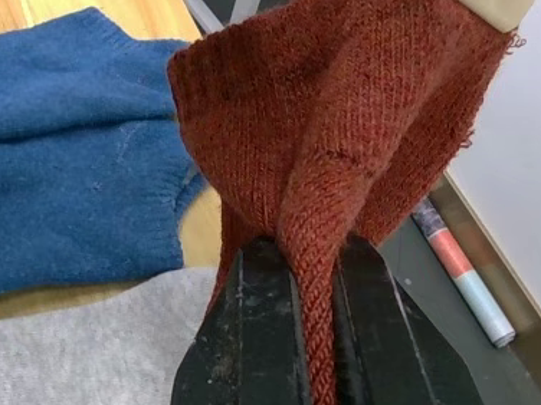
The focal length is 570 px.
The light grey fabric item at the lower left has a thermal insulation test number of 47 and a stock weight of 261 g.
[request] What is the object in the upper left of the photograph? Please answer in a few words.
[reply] A blue fabric item
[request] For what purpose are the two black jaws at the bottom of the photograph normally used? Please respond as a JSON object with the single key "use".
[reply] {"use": "gripping and holding objects"}
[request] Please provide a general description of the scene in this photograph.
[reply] A pair of black gripper jaws holds a brick-red knitted fabric item in the centre of the view. A blue fabric item and a light grey one lie to the left, with a light wooden surface visible around them. On the right, a cylindrical object with a reddish-orange band lies on a dark surface beside a pale panel.
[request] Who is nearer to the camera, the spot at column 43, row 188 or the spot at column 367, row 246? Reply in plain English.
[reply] Of the spot at column 43, row 188 and the spot at column 367, row 246, the lower depth value goes to the spot at column 367, row 246.
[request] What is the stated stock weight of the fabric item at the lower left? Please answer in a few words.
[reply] 261 g
